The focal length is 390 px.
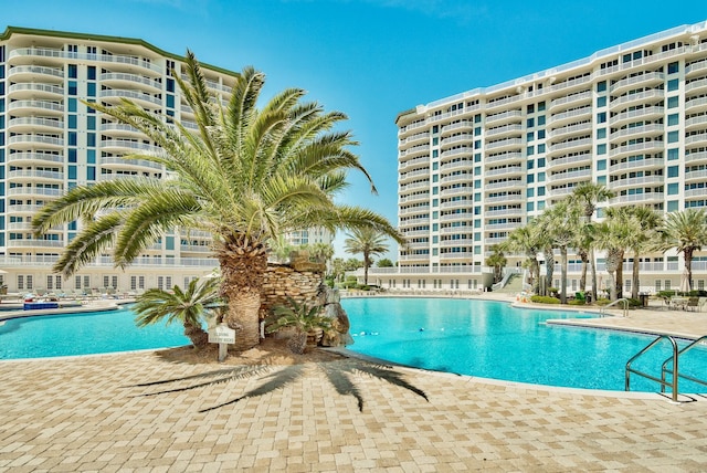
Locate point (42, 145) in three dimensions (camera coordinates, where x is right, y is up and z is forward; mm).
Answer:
(-39746, 11649, 49562)

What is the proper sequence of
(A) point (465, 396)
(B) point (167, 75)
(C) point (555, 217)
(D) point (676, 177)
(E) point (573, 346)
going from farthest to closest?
(B) point (167, 75)
(D) point (676, 177)
(C) point (555, 217)
(E) point (573, 346)
(A) point (465, 396)

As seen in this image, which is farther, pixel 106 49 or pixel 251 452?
pixel 106 49

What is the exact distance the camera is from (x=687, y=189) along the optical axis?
46.3 m

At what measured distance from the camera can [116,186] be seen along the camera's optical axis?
32.2ft

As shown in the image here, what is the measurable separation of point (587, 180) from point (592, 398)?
55203 millimetres

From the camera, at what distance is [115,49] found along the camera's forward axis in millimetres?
53062

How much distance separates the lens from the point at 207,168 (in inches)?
405

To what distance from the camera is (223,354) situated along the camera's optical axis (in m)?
9.70

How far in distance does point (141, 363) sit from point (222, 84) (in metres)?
61.5

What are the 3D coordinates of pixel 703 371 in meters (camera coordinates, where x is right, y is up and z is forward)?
(10.97, -4.25, 12.16)

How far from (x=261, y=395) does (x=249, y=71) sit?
774 centimetres

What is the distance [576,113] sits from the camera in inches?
2164

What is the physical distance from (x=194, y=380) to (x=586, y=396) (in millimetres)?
7603

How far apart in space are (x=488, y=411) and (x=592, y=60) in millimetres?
62383

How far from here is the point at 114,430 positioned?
18.0ft

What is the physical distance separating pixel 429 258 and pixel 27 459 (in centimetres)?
6585

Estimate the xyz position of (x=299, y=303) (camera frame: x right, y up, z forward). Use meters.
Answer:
(-1.67, -2.08, 12.05)

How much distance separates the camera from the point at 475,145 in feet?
212

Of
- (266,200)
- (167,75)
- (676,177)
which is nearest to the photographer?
(266,200)

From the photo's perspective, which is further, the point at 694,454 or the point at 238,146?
the point at 238,146

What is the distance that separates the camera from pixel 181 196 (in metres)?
9.66

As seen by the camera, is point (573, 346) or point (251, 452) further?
point (573, 346)
